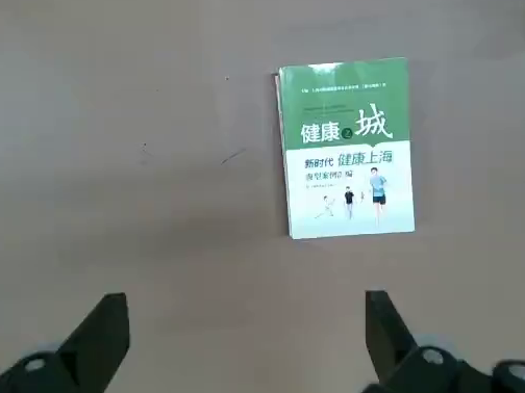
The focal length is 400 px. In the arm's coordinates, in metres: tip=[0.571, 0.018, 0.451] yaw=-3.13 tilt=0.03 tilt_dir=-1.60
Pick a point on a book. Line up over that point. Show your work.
Book: pixel (344, 111)
Where the gripper would land: (267, 165)
Error right in the picture ≈ 0.106 m
Error up in the picture ≈ 0.077 m
Picture right, in the arm's axes = (cos(yaw), sin(yaw)) = (cos(-3.13), sin(-3.13)) = (-1.000, -0.012)
Picture up, in the arm's axes = (-sin(yaw), cos(yaw)) = (0.012, -1.000)
Move = error right × picture right + error up × picture up = 0.106 × (-1.000, -0.012) + 0.077 × (0.012, -1.000) = (-0.105, -0.078) m
New position = tip + move = (0.571, 0.018) + (-0.105, -0.078) = (0.466, -0.060) m
Distance to move = √((-0.105)² + (-0.078)²) = 0.131 m
Lined up before moving (within 0.02 m)? 0.131 ≥ 0.02, so no
